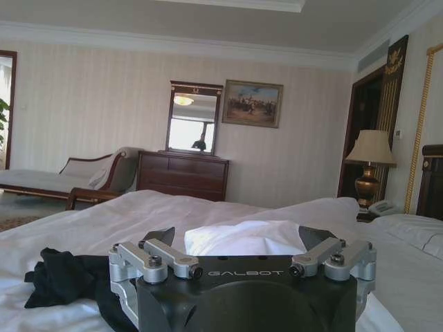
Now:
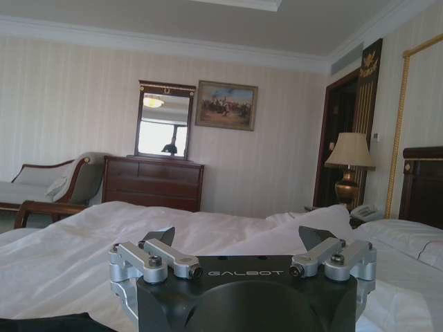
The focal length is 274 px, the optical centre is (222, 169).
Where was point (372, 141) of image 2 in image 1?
[395, 138]
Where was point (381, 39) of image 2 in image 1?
[407, 36]
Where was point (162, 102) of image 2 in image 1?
[192, 100]
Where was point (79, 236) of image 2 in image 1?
[118, 215]
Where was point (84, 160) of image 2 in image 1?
[120, 154]
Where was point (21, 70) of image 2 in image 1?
[68, 74]
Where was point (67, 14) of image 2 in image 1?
[108, 22]
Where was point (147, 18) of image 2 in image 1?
[178, 23]
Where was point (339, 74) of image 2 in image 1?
[365, 71]
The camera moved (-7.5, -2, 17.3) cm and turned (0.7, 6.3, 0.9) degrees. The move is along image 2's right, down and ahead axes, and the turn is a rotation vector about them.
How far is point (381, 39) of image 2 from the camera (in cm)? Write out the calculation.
In image 1: (407, 36)
Lens distortion: small
With the camera's turn undone = (407, 36) rotated by (-0.7, -6.3, -0.9) degrees = (363, 46)
Parallax in x = 363 - 381 = -18 px
Pixels from centre = 363 - 222 = 141 px
Depth = (focal length * move right - pixels from centre * move ahead) / parallax = (274 * (-7.5) - 141 * 17.3) / (-18) = (-2055 - 2439.3) / (-18) = -4494.3 / (-18) = 249.7 cm
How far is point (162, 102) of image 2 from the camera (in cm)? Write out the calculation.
In image 1: (192, 100)
Lens distortion: small
With the camera's turn undone = (192, 100) rotated by (-0.7, -6.3, -0.9) degrees = (160, 103)
Parallax in x = 160 - 162 = -2 px, too small to triangulate
Estimated depth ≈ 348.7 cm
